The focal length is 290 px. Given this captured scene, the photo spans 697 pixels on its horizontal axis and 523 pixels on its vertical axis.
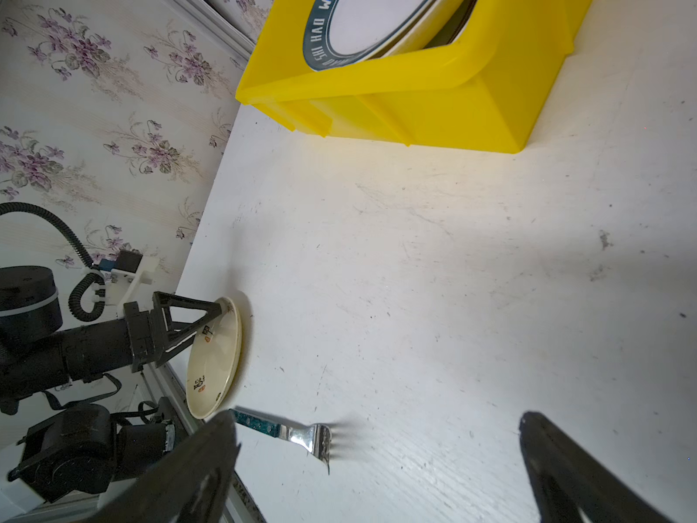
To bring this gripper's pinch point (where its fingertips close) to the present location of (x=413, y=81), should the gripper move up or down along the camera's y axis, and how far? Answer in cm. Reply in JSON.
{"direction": "up", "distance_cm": 13.8}

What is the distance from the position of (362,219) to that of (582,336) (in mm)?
201

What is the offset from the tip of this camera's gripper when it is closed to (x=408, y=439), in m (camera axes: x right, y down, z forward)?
(0.034, 0.064, 0.104)

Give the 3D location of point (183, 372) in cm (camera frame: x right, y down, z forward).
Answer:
(-28.0, 17.8, 53.3)

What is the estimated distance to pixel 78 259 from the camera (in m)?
0.65

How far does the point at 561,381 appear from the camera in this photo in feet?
0.47

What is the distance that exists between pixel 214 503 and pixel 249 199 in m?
0.49

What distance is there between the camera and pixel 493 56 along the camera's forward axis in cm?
13.6

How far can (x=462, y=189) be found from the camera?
0.717 ft

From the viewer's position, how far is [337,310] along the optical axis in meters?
0.29

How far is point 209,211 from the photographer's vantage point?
2.246ft

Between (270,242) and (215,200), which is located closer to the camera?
(270,242)

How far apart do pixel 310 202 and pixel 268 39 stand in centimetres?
21.4

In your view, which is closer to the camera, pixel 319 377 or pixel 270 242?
pixel 319 377

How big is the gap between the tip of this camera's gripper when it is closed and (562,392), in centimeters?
11.5

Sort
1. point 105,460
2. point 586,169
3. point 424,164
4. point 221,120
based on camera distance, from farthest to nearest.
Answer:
point 221,120, point 105,460, point 424,164, point 586,169

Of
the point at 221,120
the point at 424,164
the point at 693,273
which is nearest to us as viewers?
the point at 693,273

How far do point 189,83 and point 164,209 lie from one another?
0.29m

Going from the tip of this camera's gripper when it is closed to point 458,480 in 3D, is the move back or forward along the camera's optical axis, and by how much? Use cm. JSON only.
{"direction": "forward", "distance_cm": 7.4}

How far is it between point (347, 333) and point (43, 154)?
2.309ft

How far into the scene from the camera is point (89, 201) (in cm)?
64.8

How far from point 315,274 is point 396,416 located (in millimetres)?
165

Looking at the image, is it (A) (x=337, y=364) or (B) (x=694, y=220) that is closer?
(B) (x=694, y=220)

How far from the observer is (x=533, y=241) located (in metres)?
0.17

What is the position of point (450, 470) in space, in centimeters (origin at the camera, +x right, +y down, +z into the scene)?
(6.2, 11.9, 17.4)

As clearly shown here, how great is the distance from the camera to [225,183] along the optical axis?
0.66 meters

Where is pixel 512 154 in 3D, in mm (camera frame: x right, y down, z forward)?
(116, -71, 196)
